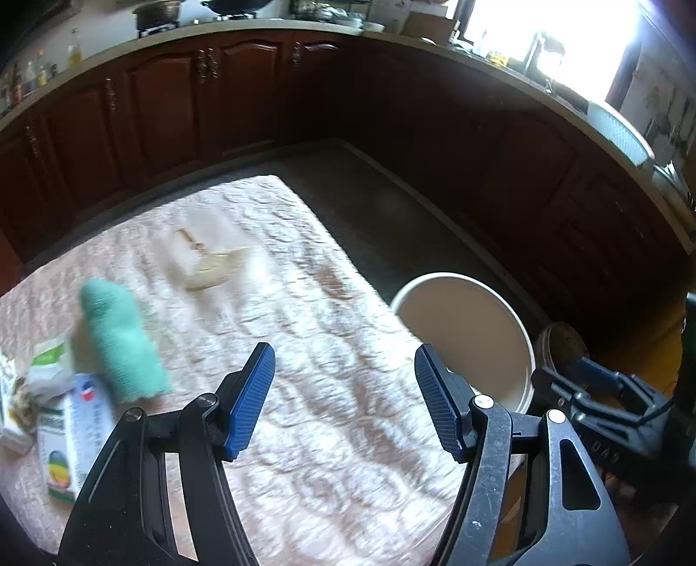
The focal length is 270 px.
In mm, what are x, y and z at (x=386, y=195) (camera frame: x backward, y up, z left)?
(-1328, 465, -219)

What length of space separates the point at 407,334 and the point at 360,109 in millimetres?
1467

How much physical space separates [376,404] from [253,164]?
144.6cm

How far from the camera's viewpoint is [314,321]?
0.754 feet

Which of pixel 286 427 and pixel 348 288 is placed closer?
pixel 286 427

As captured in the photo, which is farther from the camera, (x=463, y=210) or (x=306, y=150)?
(x=306, y=150)

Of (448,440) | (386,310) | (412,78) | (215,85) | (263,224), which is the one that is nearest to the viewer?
(448,440)

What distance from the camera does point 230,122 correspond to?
3.351ft

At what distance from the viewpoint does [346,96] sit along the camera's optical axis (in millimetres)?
1282

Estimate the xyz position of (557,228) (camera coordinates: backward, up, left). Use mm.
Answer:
(-779, 219, -821)

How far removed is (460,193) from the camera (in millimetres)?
1095

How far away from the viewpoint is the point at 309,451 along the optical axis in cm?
16.4

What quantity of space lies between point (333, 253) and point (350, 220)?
3.031 ft

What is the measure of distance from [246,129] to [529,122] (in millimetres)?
1254

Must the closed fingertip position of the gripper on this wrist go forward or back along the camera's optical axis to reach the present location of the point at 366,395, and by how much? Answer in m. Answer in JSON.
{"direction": "forward", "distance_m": 0.058}

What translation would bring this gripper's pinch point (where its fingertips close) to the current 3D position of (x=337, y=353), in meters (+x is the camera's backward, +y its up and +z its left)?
(-0.081, -0.020, 0.005)

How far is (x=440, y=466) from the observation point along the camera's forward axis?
0.454 feet

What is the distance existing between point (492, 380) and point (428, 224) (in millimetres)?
958

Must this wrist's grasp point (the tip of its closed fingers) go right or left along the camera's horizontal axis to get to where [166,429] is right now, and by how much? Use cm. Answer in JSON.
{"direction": "left", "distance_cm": 5.3}

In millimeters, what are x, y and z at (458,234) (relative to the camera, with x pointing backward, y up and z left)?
(-1213, 245, -556)

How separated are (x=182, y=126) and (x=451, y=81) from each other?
3.841 ft

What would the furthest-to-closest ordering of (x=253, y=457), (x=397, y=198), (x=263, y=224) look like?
1. (x=397, y=198)
2. (x=263, y=224)
3. (x=253, y=457)

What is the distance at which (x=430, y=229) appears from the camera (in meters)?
1.226

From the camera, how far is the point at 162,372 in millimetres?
165

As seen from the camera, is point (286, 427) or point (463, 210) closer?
point (286, 427)

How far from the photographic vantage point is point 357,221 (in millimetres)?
1169

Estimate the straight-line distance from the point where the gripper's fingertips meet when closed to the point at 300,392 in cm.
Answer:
8.4
